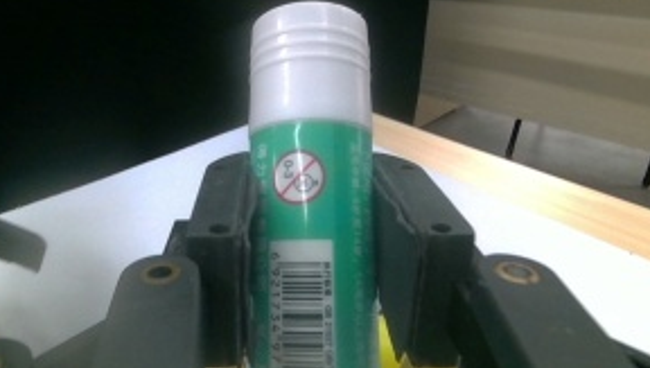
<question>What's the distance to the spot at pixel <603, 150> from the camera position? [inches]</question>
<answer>Maybe 73.8 inches.</answer>
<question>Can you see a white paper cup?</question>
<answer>no</answer>
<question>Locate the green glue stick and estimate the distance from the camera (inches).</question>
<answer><310, 233>, 3.1 inches</answer>
